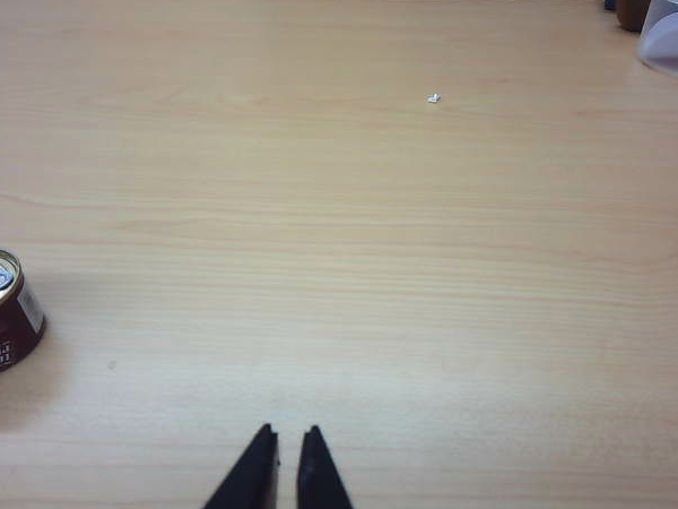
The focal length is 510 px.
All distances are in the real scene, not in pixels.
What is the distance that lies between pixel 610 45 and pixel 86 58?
616 millimetres

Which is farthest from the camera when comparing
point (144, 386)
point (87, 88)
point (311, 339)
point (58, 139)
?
point (87, 88)

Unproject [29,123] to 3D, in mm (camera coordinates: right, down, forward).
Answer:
(-268, -113, 447)

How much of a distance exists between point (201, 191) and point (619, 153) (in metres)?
0.329

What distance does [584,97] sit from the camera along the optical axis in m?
0.499

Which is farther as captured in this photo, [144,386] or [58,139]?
[58,139]

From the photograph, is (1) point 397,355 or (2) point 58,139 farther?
(2) point 58,139

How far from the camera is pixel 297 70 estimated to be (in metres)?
0.551

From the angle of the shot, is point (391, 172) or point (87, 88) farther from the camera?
point (87, 88)

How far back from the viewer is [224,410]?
230 mm

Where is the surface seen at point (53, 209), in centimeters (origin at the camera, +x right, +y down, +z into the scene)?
(-19.2, -3.0, 34.8)

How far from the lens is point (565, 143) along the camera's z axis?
1.401 ft

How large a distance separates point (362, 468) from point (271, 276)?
0.124 meters

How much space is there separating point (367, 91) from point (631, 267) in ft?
0.994

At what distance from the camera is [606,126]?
453 millimetres

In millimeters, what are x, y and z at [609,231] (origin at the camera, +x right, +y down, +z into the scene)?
(175, -15, 334)

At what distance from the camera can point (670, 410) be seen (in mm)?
231

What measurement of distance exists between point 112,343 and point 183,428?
0.066 meters

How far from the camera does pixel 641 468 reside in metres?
0.210

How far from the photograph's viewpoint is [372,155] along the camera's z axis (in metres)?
0.409

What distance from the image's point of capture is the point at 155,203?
0.354 meters

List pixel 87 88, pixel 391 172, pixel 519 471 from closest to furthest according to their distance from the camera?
pixel 519 471
pixel 391 172
pixel 87 88

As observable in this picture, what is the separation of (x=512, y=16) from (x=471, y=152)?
41.6cm
